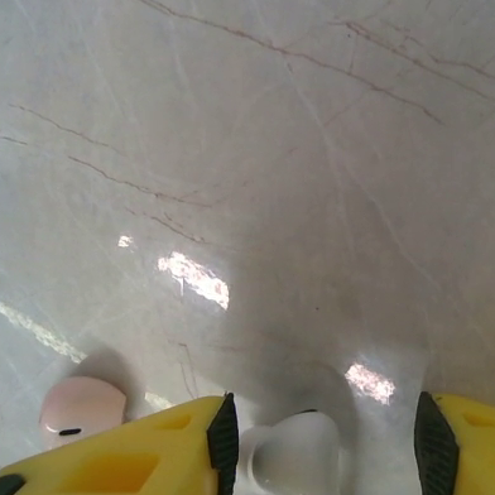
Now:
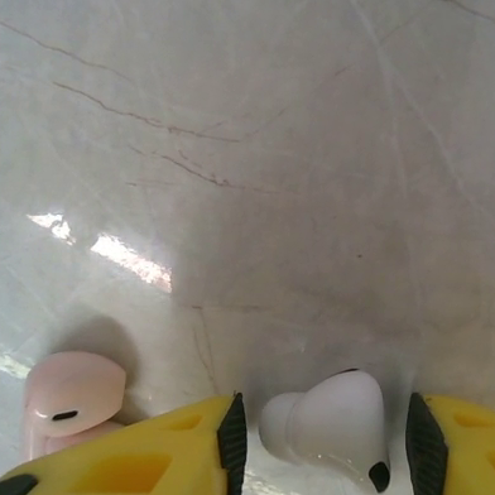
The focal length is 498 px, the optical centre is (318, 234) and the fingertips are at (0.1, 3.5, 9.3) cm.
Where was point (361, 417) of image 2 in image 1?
[318, 453]
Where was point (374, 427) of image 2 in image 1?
[328, 464]
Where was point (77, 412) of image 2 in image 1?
[81, 429]
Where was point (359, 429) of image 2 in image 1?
[315, 465]
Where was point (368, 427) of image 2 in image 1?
[323, 463]
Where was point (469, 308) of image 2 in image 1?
[419, 362]
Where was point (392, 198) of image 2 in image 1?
[342, 259]
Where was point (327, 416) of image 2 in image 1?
[289, 450]
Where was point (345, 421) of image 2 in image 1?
[304, 456]
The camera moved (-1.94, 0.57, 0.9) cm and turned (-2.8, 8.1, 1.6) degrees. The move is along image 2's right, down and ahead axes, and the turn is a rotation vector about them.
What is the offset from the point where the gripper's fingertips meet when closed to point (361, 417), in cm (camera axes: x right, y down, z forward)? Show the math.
Same point in image 1: (318, 453)
Lens distortion: small
Corrected for the turn = (318, 453) rotated by (2.8, -8.1, -1.6) degrees = (254, 427)
Disparity in x = 254 - 361 = -107 px
Pixels from centre = 254 - 318 = -64 px
Depth = (focal length * move right - pixels from centre * move ahead) / disparity = (498 * (-1.94) - (-64) * 0.9) / (-107) = (-966.12 - (-57.6)) / (-107) = -908.52 / (-107) = 8.5 cm
Right of the camera = (x - centre x) * depth / focal length = (361 - 318) * 8.5 / 498 = 0.7 cm
Down from the camera = (y - centre y) * depth / focal length = (417 - 234) * 8.5 / 498 = 3.1 cm
From the fingertips = (right, down, depth) - fingertips = (0.7, 3.1, 8.5) - (0.1, 3.5, 9.3) = (0.6, -0.4, -0.8) cm
Is that point where the fingertips would close? yes
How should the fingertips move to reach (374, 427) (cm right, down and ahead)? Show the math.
Same point in image 1: (328, 464)
Lens distortion: small
Corrected for the turn = (328, 464) rotated by (2.8, -8.1, -1.6) degrees = (264, 437)
Disparity in x = 264 - 374 = -110 px
Pixels from centre = 264 - 318 = -54 px
Depth = (focal length * move right - pixels from centre * move ahead) / disparity = (498 * (-1.94) - (-54) * 0.9) / (-110) = (-966.12 - (-48.6)) / (-110) = -917.52 / (-110) = 8.3 cm
Right of the camera = (x - centre x) * depth / focal length = (374 - 318) * 8.3 / 498 = 0.9 cm
Down from the camera = (y - centre y) * depth / focal length = (427 - 234) * 8.3 / 498 = 3.2 cm
From the fingertips = (right, down, depth) - fingertips = (0.9, 3.2, 8.3) - (0.1, 3.5, 9.3) = (0.8, -0.3, -1.0) cm
Is that point where the fingertips would close? yes
